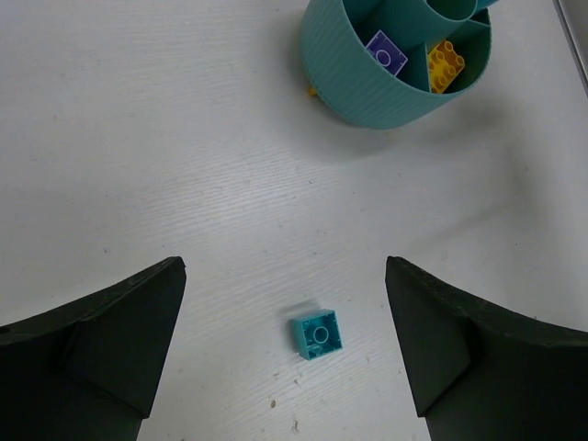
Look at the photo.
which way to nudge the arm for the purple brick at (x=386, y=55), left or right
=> Right.
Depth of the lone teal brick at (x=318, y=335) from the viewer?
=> Approx. 29.3 cm.
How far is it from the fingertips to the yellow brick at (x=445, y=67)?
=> Approx. 25.5 cm.
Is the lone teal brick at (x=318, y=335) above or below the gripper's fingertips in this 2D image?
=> Below.
